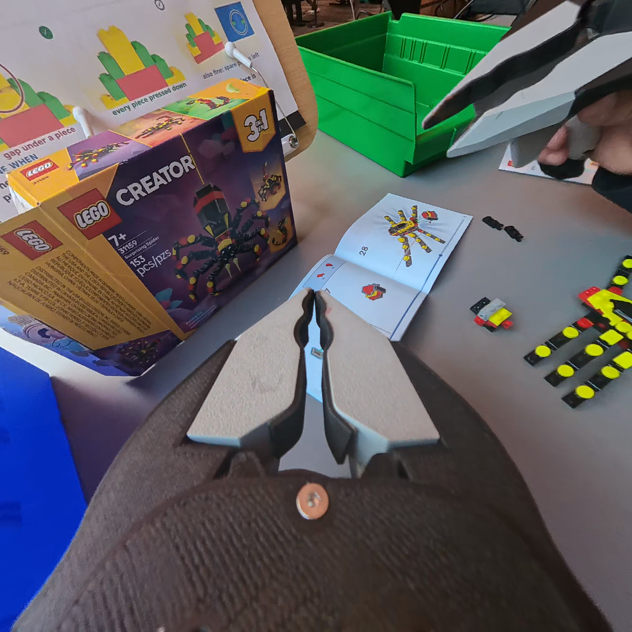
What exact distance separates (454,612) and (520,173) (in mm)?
439

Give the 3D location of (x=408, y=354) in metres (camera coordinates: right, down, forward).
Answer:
(0.031, 0.013, 0.090)

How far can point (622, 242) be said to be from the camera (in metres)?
0.257

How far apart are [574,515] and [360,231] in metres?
0.261

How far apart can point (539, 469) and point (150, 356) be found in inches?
11.36

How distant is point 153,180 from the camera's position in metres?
0.155

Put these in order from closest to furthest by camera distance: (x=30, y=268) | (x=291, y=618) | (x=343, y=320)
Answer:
(x=291, y=618)
(x=343, y=320)
(x=30, y=268)

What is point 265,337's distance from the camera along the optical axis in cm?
9.7

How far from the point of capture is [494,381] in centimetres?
19.7

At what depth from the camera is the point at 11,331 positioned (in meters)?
0.153

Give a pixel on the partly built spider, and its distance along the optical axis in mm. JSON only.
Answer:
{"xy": [598, 342], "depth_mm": 189}

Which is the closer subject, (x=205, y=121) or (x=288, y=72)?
(x=205, y=121)

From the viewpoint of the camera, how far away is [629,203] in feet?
0.699

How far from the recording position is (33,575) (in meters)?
0.117

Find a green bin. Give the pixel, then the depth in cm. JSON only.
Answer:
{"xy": [376, 85], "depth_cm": 30.2}

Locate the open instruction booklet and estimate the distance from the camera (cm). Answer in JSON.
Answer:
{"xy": [393, 259], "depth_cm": 25.9}

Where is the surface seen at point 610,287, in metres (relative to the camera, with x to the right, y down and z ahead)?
(0.246, -0.023, 0.221)

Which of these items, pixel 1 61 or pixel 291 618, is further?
pixel 1 61

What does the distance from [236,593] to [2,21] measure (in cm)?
31.4

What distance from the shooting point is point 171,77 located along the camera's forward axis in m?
0.222
